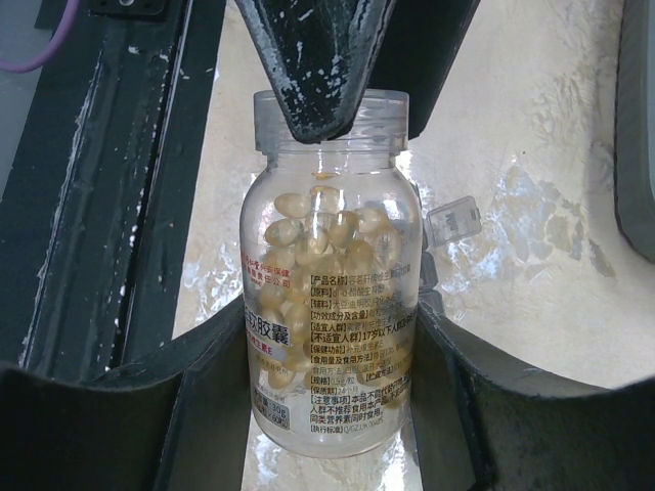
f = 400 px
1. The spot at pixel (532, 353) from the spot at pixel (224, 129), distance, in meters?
0.305 m
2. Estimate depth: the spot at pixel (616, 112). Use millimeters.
349 mm
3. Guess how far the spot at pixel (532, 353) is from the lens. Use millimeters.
296 mm
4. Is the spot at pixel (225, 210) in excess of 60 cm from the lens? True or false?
false
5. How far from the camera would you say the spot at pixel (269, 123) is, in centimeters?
9.2 cm
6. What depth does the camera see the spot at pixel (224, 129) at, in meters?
0.344 m
